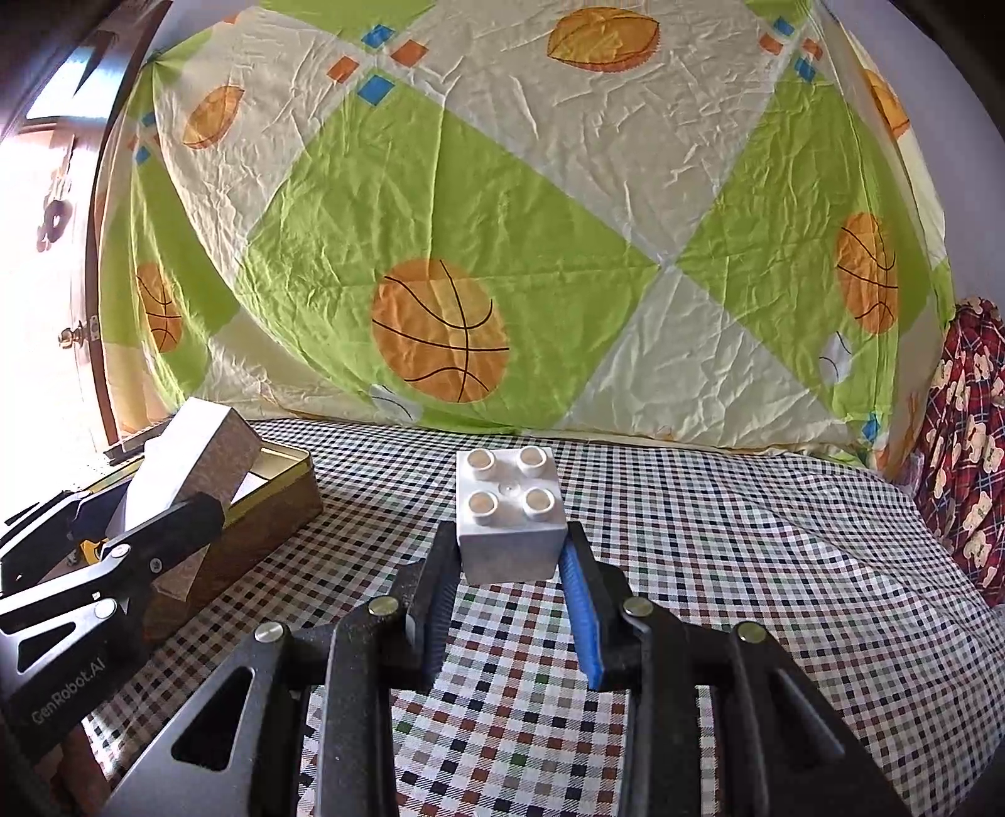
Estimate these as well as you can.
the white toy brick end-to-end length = 4 cm
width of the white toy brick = 3 cm
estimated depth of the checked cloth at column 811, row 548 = 24 cm
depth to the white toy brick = 11 cm
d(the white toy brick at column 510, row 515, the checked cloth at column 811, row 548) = 30 cm
